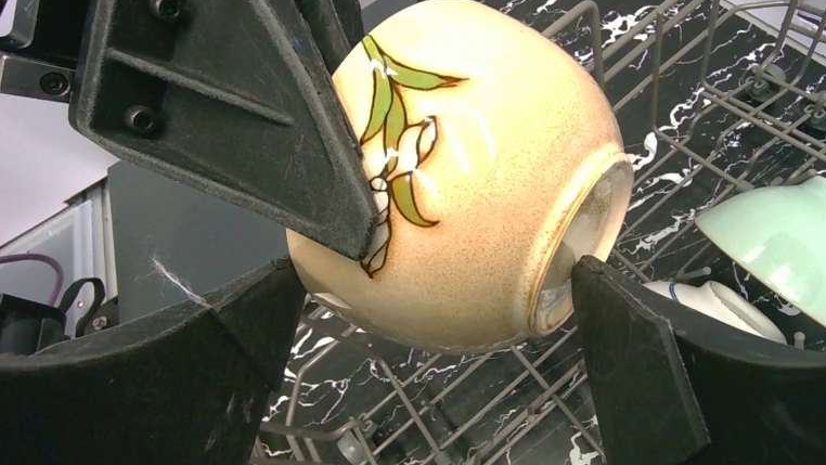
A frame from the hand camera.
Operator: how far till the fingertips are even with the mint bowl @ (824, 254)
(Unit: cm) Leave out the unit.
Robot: 5.2
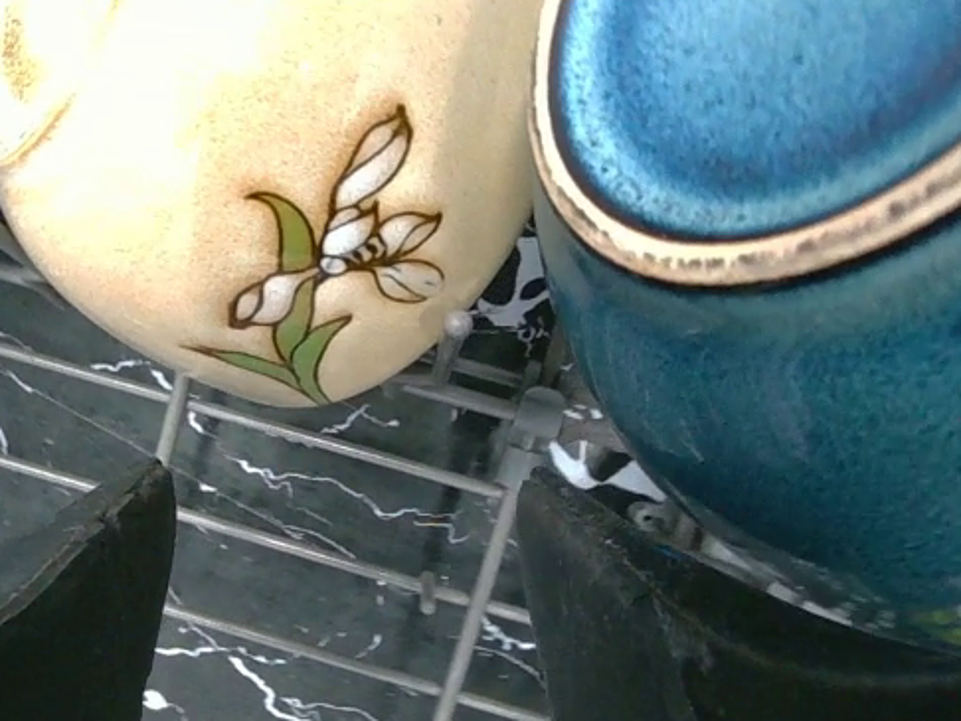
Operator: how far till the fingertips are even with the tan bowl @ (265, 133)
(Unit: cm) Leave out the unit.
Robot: 2.0
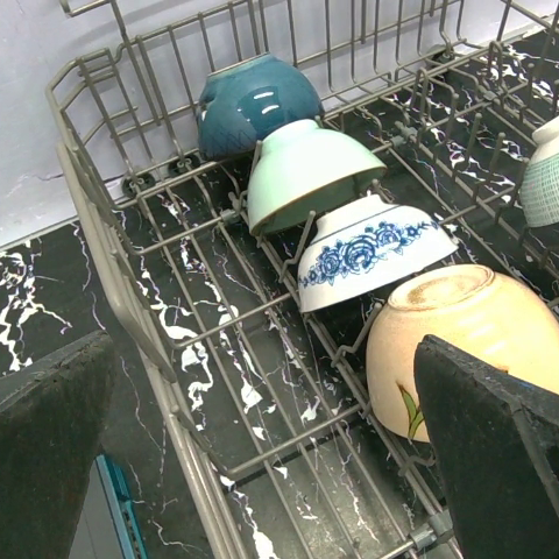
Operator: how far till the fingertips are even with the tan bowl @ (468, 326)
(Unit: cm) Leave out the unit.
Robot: 6.1
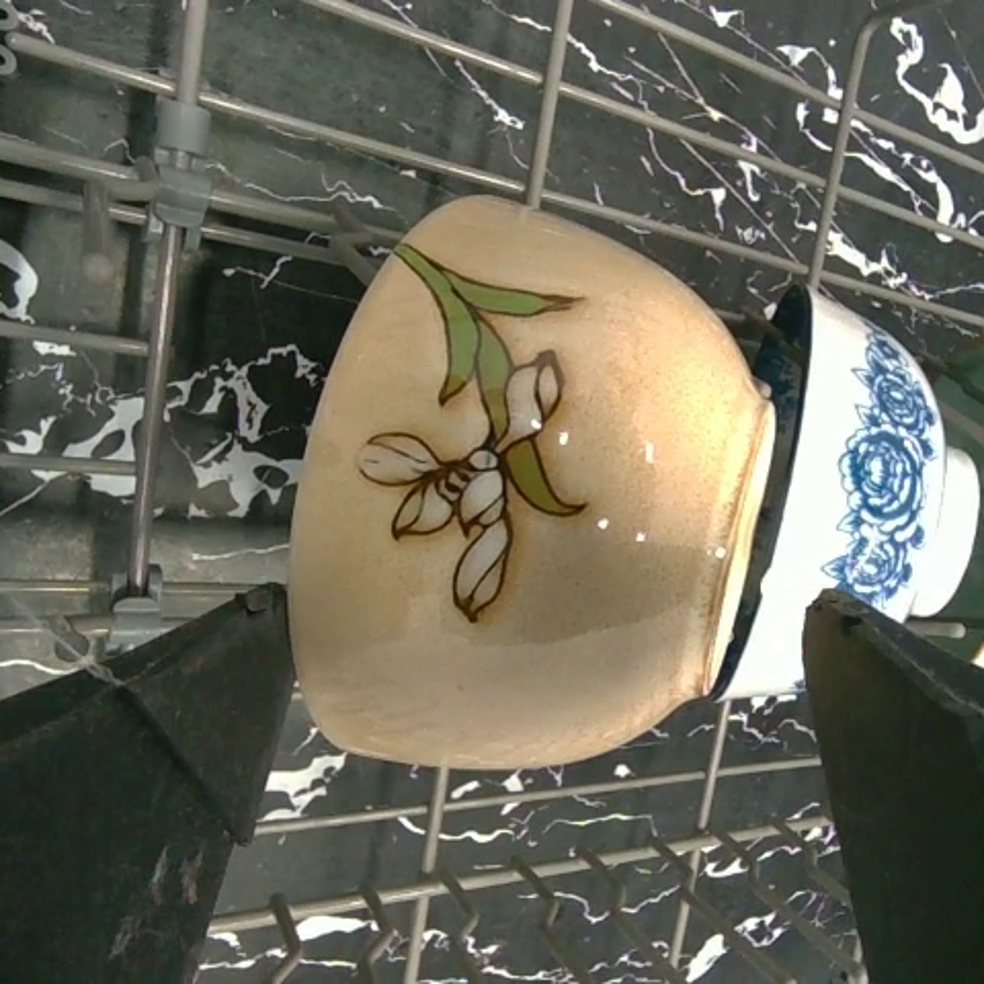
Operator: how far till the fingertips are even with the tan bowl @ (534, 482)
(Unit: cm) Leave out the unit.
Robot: 0.8
